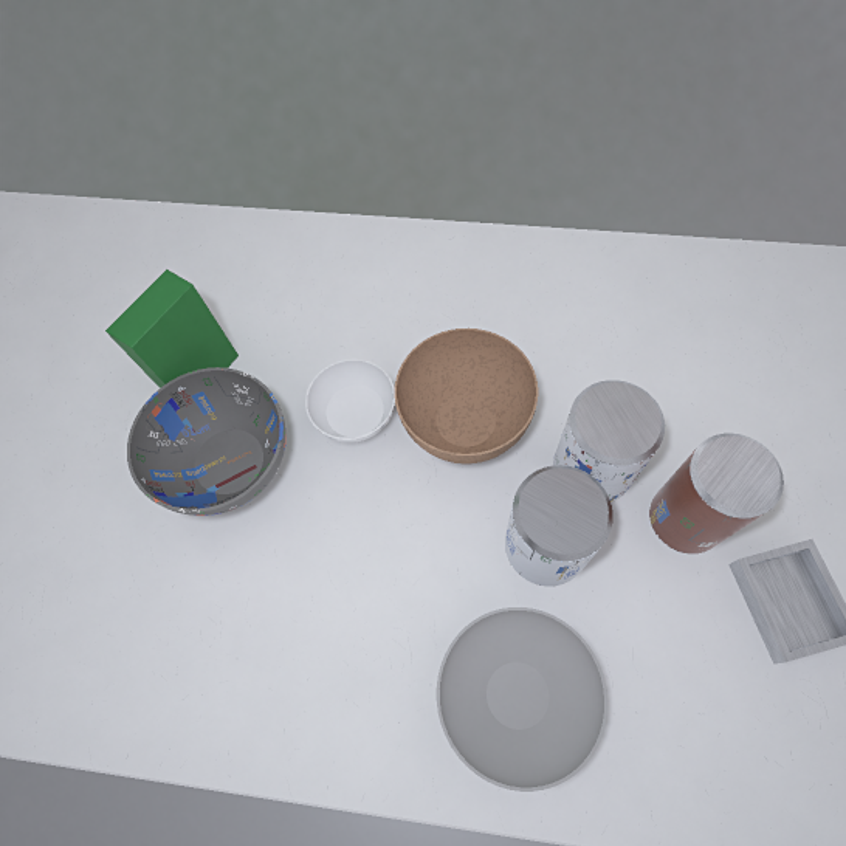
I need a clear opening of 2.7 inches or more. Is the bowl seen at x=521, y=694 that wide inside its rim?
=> Yes
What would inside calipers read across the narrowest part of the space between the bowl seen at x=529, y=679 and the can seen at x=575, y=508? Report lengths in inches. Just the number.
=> 1.0
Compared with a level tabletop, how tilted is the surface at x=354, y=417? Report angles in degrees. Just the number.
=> 0
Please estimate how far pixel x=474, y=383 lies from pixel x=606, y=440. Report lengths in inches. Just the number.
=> 6.8
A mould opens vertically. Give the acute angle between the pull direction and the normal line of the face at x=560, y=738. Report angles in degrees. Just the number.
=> 37
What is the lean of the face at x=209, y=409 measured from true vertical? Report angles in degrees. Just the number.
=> 38
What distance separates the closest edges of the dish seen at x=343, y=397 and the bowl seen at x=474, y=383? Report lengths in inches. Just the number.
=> 0.4
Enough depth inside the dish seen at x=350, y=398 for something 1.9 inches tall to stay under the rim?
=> No
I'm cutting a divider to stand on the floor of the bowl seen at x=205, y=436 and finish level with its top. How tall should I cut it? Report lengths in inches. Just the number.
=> 2.4
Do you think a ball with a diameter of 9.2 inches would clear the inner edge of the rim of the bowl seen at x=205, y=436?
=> No
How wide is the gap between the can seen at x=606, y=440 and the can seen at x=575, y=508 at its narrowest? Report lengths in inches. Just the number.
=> 0.5
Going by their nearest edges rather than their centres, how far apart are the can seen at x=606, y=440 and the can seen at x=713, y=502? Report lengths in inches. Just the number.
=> 0.9
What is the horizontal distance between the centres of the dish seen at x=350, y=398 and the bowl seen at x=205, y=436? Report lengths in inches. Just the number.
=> 5.1
